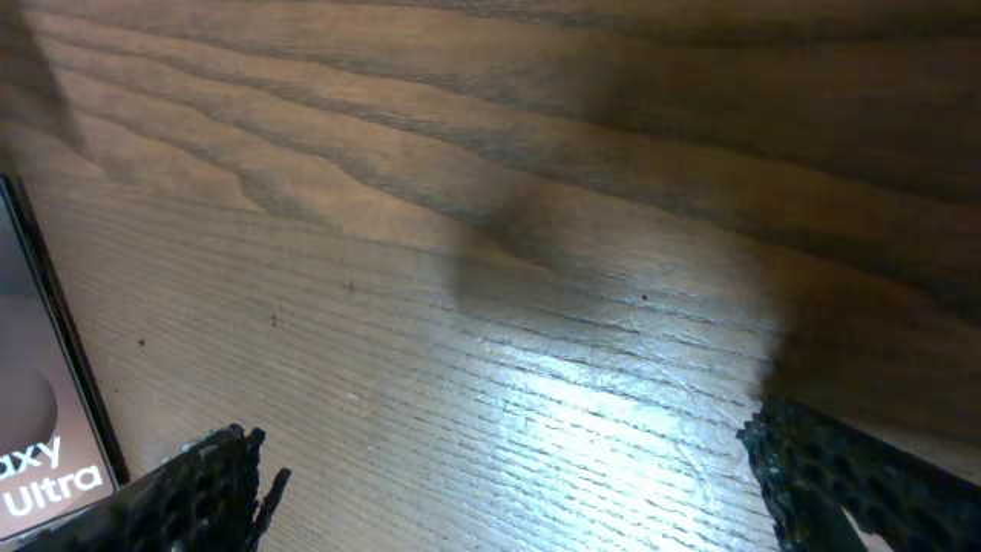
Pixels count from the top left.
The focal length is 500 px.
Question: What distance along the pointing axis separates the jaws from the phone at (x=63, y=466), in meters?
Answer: 0.095 meters

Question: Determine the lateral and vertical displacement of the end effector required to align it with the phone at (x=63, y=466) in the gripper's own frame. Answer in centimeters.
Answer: Left: 19.4 centimeters; down: 10.3 centimeters

